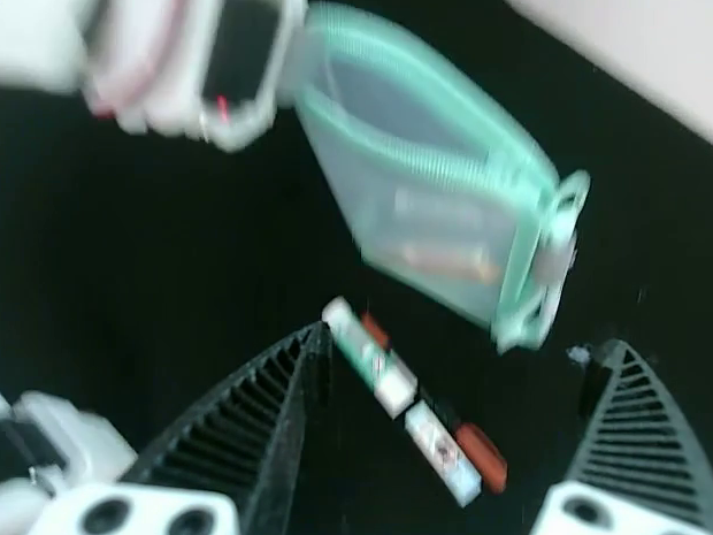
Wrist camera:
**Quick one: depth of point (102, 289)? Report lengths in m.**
About 0.399 m.

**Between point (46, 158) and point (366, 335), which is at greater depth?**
Point (46, 158).

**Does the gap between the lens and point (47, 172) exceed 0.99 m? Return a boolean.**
False

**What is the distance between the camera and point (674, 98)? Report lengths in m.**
About 0.450 m.

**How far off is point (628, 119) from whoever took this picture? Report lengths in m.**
About 0.469 m.

